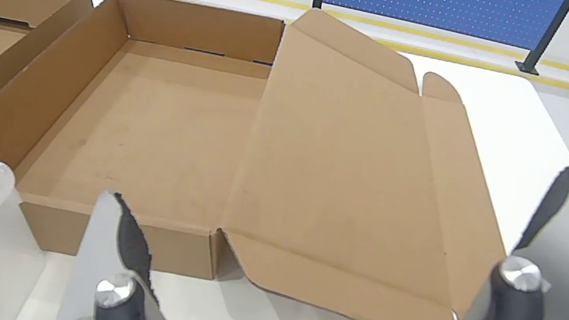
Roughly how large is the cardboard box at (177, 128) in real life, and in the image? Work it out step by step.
True size ≈ 48.1 cm
Edge pixels: (2, 87), (489, 201)
Size in the image = √((489 − 2)² + (201 − 87)²) = 500 px
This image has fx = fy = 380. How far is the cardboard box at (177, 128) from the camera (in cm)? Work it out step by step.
Depth = focal length × true size / size in the image = 380 × 48.1 / 500 = 36.6 cm
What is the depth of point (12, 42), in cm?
44.8
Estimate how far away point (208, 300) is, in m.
0.286
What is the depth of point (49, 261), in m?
0.283
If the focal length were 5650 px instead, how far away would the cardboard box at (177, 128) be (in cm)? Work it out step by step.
Depth = focal length × true size / size in the image = 5650 × 48.1 / 500 = 543.5 cm
